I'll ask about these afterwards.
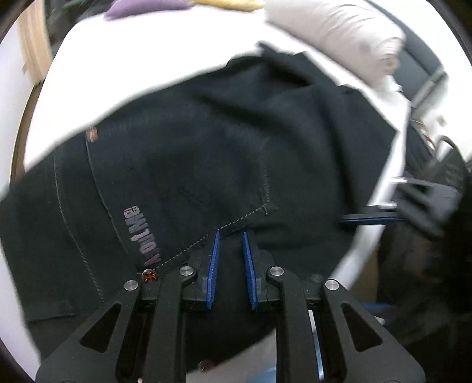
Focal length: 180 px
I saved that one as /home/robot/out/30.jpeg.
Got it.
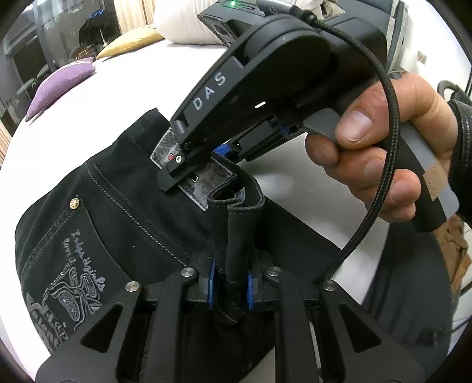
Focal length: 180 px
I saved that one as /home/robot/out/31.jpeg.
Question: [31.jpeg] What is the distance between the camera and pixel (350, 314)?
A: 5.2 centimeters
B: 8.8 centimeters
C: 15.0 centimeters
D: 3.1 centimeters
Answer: A: 5.2 centimeters

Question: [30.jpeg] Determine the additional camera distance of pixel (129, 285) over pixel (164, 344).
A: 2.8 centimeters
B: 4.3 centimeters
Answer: A: 2.8 centimeters

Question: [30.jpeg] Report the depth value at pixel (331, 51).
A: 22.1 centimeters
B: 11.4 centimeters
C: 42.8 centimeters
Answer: C: 42.8 centimeters

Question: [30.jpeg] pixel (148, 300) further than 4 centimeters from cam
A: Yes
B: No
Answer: A: Yes

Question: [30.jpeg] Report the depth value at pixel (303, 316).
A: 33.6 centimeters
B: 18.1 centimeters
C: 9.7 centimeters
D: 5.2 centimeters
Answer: D: 5.2 centimeters

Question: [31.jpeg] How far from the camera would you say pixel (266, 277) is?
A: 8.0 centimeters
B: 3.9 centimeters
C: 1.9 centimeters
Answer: A: 8.0 centimeters

